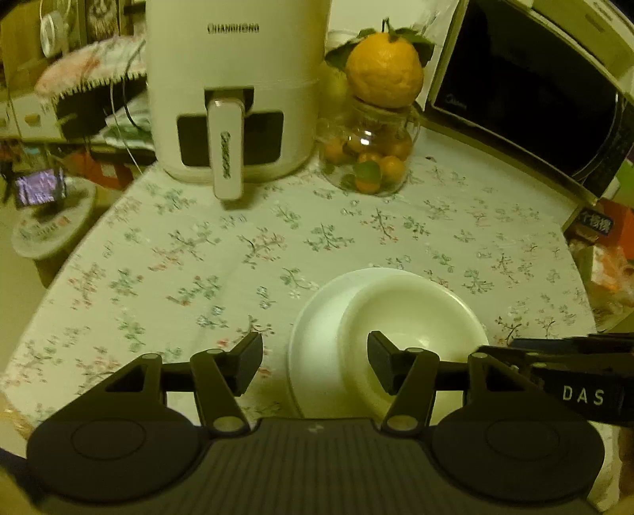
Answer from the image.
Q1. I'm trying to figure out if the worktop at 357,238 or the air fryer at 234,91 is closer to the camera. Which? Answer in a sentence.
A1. It looks like the air fryer is nearer.

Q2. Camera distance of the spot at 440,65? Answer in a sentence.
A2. It's 0.361 metres away.

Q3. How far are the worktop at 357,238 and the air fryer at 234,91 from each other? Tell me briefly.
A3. 0.220 metres or so.

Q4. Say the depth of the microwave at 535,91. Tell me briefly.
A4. About 0.319 metres from the camera.

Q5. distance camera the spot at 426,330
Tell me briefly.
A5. Maybe 0.228 metres.

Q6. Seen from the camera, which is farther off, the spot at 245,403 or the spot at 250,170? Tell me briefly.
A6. Looks like the spot at 250,170.

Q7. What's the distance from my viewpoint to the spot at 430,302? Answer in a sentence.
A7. It's about 0.223 metres away.

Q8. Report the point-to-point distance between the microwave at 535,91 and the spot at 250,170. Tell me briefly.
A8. approx 0.489 metres

